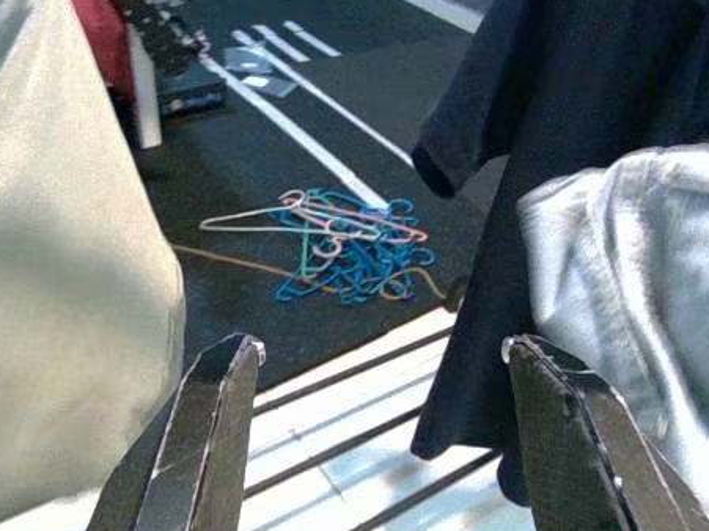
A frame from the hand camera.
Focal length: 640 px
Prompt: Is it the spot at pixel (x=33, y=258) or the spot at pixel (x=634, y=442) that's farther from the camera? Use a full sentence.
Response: Depth comparison of the spot at pixel (x=33, y=258) and the spot at pixel (x=634, y=442): the farther is the spot at pixel (x=33, y=258).

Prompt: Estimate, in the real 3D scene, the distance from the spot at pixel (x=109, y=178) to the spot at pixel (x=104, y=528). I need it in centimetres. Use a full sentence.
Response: The spot at pixel (x=109, y=178) and the spot at pixel (x=104, y=528) sit about 28.6 cm from each other.

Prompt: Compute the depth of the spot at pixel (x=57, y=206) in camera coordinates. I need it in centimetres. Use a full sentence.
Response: The z-distance from the camera to the spot at pixel (x=57, y=206) is 29.3 cm.

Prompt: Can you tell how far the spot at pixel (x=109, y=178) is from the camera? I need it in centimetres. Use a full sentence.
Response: Measured from the camera, the spot at pixel (x=109, y=178) is 32.5 cm away.

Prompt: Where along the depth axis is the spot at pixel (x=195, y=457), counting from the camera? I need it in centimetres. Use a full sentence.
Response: Relative to the camera, the spot at pixel (x=195, y=457) sits at a depth of 7.5 cm.

